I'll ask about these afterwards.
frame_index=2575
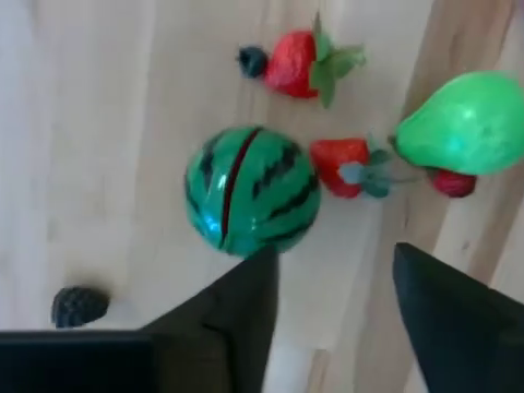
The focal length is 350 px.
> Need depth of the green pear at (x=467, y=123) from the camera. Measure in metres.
approx. 0.158 m
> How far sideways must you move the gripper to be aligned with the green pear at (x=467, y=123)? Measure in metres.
0.060 m right
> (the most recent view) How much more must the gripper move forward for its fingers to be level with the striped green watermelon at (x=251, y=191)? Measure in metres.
approx. 0.025 m
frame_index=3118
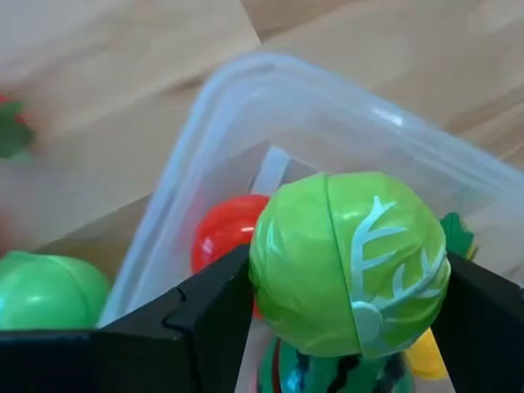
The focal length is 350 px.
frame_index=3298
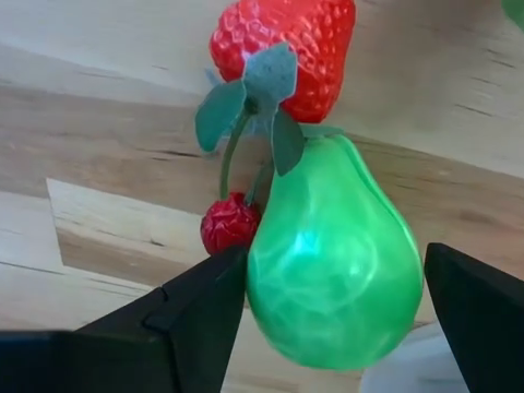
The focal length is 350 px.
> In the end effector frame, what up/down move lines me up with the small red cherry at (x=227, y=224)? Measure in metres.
0.011 m up
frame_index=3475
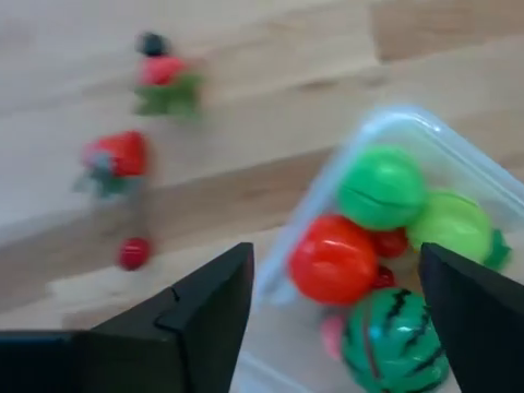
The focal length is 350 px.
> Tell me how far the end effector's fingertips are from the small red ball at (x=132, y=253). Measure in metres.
approx. 0.170 m
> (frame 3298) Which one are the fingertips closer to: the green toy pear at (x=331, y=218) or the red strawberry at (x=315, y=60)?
the green toy pear
